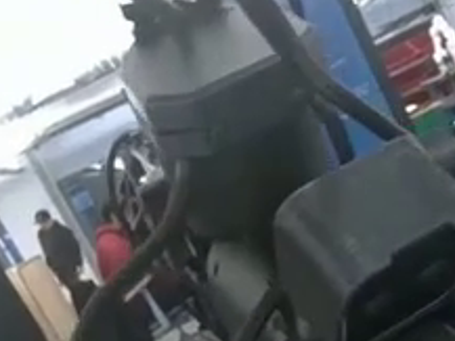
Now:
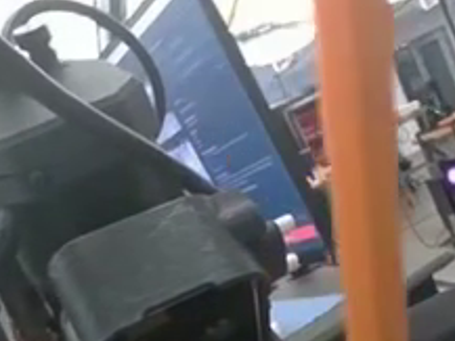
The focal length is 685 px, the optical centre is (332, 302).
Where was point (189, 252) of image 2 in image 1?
moved
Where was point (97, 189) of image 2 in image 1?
moved
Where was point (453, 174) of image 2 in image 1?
out of view
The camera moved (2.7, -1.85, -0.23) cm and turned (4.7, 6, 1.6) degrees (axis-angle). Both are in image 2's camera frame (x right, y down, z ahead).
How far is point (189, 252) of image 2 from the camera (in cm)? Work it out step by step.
In image 1: it moved, so can't triangulate
Estimated depth ≈ 17.9 cm
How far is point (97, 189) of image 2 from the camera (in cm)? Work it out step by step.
In image 1: it moved, so can't triangulate
Estimated depth ≈ 21.1 cm
